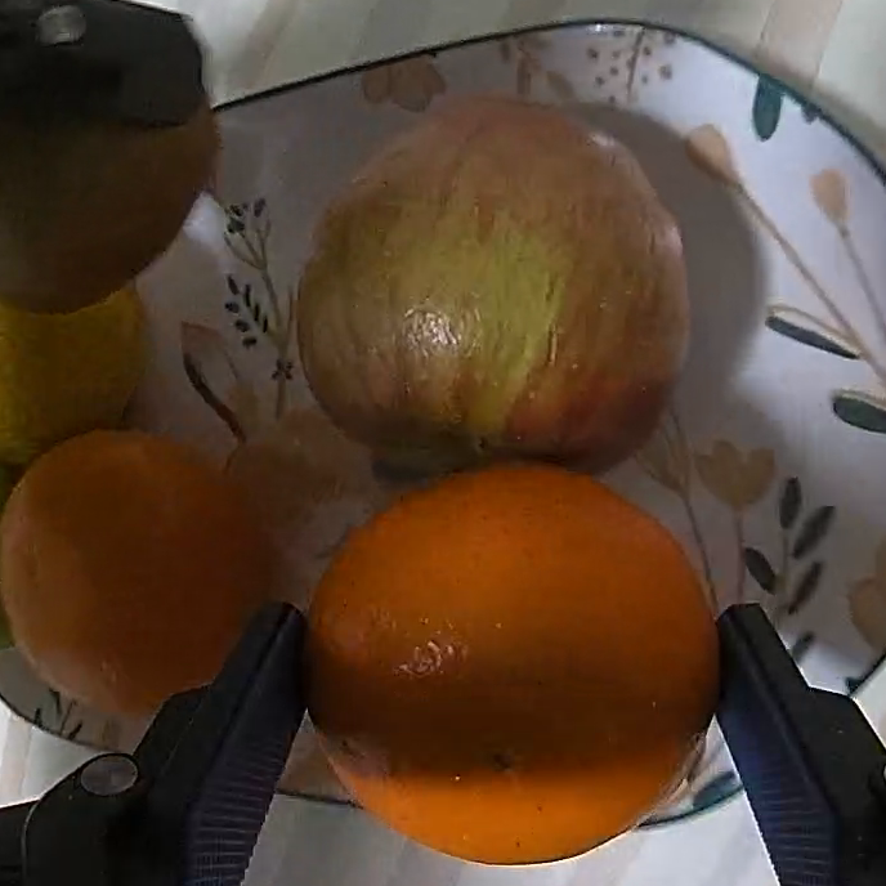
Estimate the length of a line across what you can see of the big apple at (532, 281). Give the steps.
Actual size ≈ 6.1 cm
Endpoints: (298, 292), (686, 275)
Size in the image = √((686 − 298)² + (292 − 275)²) = 388 px
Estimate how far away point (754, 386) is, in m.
0.151
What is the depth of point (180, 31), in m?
0.109
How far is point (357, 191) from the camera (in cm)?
11.8
